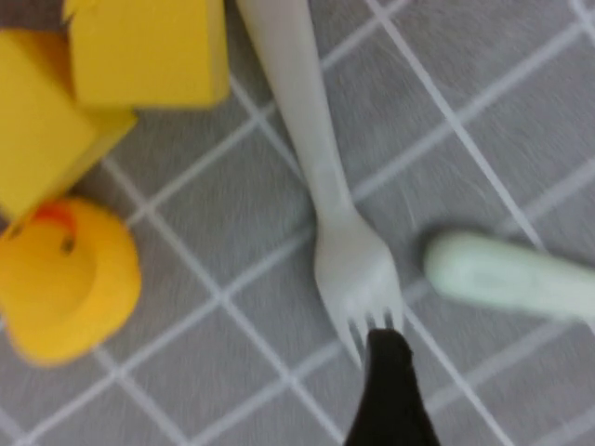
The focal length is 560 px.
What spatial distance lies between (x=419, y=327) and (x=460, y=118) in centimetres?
7.4

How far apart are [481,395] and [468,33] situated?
12.6 centimetres

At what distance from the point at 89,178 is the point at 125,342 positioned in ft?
0.208

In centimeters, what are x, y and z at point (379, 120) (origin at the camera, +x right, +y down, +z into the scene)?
(2.6, -3.4, 17.8)

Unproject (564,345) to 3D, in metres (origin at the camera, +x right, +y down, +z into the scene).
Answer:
(0.093, 0.042, 0.196)

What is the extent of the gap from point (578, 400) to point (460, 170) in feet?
0.320

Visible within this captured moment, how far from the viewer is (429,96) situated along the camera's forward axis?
0.173 metres

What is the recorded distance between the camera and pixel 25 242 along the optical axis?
165 millimetres

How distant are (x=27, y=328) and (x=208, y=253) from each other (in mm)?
61

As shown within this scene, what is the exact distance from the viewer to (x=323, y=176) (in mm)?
182

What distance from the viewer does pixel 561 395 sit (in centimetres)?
20.3

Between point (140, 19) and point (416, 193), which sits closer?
point (140, 19)

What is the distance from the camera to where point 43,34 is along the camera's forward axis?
15.1 centimetres

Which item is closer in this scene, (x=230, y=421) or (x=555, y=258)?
(x=555, y=258)

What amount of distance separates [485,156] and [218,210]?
8.9 centimetres

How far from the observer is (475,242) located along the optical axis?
7.26 inches

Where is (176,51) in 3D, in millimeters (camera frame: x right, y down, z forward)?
(-30, -43, 137)

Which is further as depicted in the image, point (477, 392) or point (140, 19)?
point (477, 392)

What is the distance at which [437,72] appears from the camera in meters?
0.171

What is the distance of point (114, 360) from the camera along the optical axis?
8.26 inches

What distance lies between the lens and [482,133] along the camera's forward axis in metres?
0.176

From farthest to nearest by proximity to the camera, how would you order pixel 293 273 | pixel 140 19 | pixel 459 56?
pixel 293 273 → pixel 459 56 → pixel 140 19

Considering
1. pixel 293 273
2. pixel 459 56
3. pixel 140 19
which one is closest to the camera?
pixel 140 19
